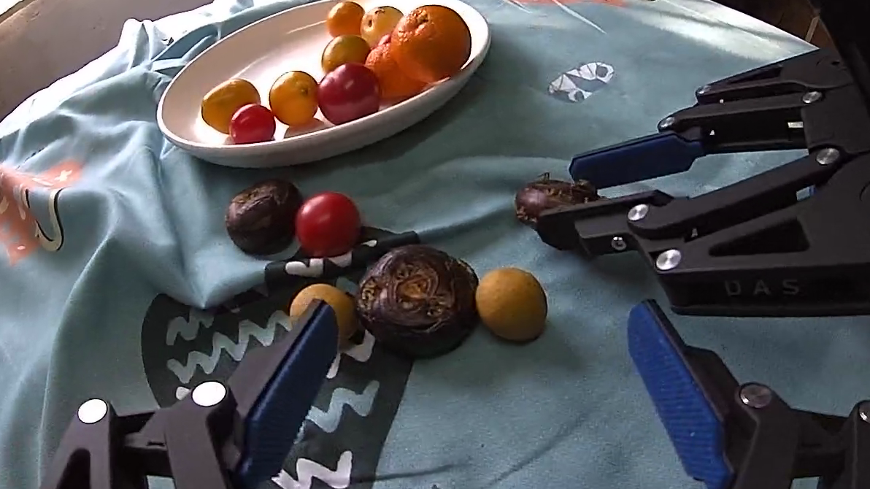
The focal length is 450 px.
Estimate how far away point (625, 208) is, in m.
0.145
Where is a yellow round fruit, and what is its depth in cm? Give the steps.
Pixel: (512, 303)
Edges: (476, 305), (547, 305)
Size in the image = 547 − 476 = 71 px
True size ≈ 2.6 cm
Distance from the camera = focal length × true size / size in the image = 450 × 2.6 / 71 = 16.5 cm
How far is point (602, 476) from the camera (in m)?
0.120
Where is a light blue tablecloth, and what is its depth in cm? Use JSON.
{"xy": [628, 28], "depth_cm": 35.2}
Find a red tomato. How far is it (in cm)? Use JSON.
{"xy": [327, 223], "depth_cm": 18.9}
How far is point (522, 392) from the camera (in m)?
0.149
